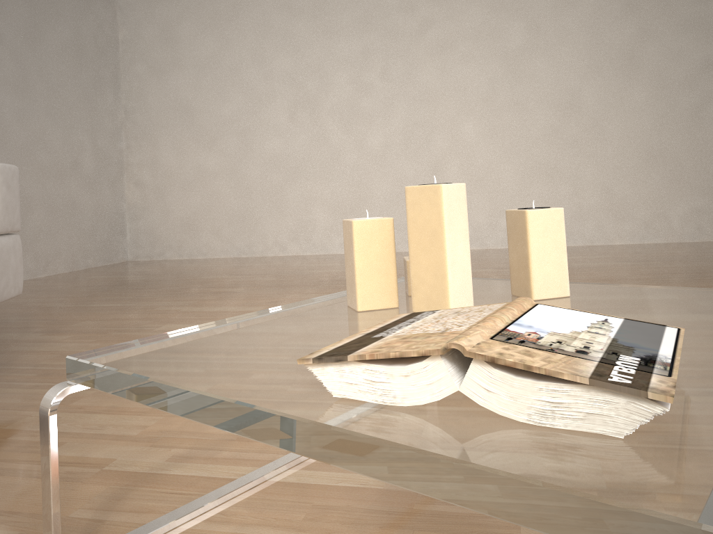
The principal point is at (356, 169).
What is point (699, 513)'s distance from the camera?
1.01 ft

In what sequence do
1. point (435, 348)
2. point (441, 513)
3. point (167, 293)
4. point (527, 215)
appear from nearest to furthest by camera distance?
point (435, 348) < point (441, 513) < point (527, 215) < point (167, 293)

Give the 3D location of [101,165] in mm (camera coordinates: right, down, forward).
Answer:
(-2045, -30, 4886)

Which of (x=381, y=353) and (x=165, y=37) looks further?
(x=165, y=37)

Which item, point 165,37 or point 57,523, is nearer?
point 57,523

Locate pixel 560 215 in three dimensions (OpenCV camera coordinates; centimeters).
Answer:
(31, 7, 93)

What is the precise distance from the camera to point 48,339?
2.07m

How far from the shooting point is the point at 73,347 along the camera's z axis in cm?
193

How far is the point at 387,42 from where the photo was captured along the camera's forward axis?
4605mm

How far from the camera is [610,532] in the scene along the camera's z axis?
1.07 feet

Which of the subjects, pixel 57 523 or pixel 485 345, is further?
pixel 57 523

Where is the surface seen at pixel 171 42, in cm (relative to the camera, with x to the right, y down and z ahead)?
(-154, -106, 509)

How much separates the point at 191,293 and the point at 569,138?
2750 millimetres

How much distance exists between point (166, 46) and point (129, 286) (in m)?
2.43

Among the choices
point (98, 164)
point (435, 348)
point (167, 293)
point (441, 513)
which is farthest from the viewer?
point (98, 164)

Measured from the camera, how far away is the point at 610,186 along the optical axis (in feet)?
13.7

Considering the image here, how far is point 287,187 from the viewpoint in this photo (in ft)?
15.7

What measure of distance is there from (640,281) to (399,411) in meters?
2.39

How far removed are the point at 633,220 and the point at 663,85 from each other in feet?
3.05

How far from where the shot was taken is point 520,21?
4355mm

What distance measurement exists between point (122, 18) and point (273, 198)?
2.07 metres

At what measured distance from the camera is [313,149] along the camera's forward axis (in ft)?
15.5

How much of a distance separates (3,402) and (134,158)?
13.0 ft
